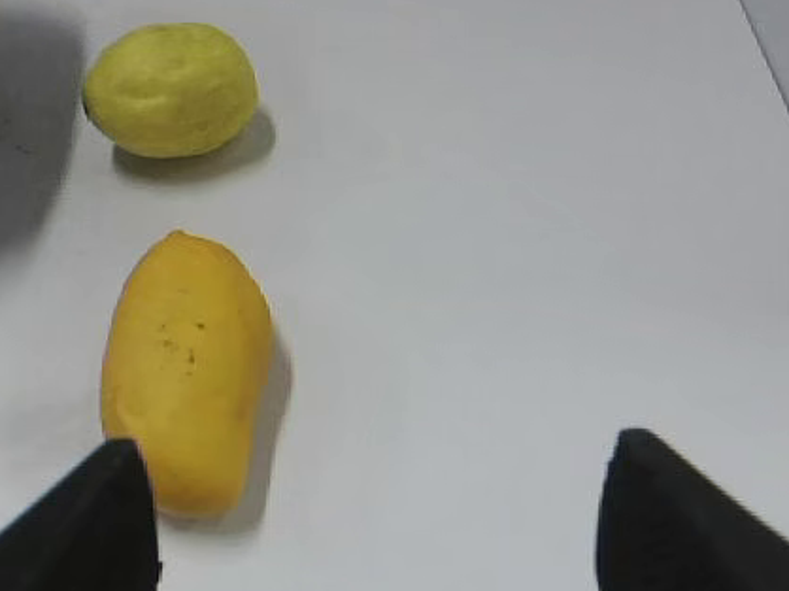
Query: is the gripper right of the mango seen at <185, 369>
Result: yep
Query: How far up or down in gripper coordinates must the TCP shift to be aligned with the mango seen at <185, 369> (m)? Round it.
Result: 0.08 metres down
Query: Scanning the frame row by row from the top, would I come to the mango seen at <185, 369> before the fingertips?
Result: yep
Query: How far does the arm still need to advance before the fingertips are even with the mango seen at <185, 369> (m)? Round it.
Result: 0.19 metres
